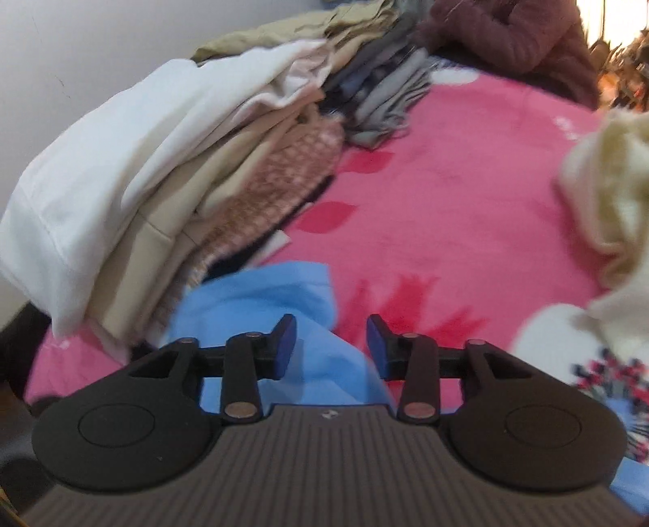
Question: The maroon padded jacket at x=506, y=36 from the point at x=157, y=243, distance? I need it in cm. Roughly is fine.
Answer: Straight line: 71 centimeters.

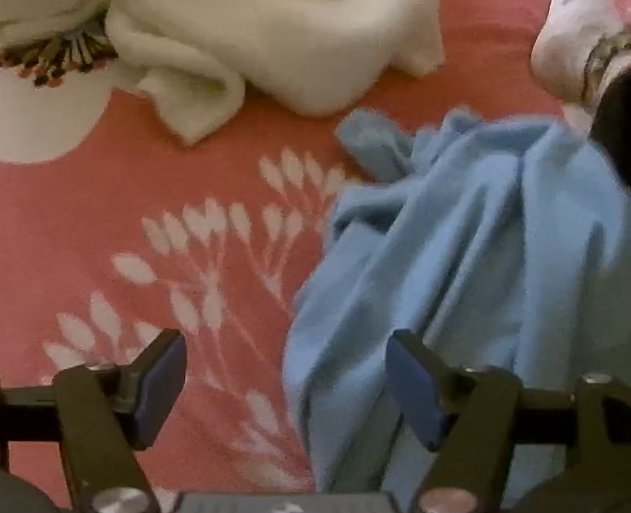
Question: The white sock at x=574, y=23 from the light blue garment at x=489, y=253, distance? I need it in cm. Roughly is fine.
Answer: Straight line: 34 centimeters.

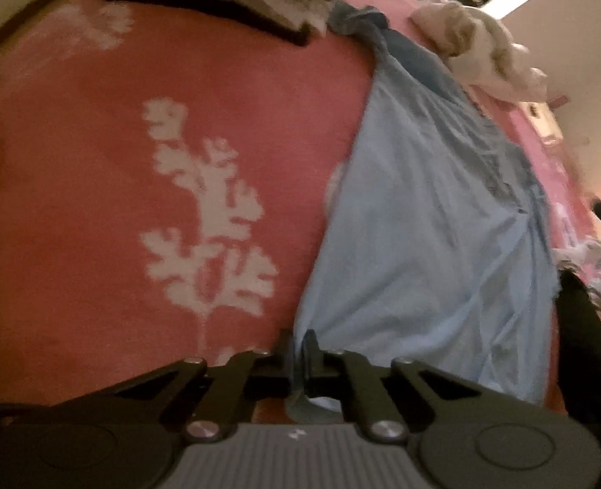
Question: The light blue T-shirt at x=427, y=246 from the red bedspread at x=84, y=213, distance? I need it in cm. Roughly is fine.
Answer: Straight line: 24 centimeters.

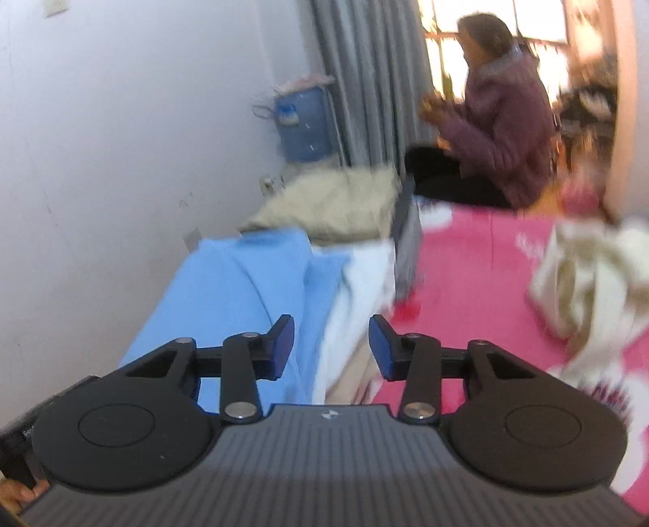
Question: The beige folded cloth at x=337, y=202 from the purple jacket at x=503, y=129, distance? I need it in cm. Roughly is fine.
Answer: Straight line: 62 centimeters.

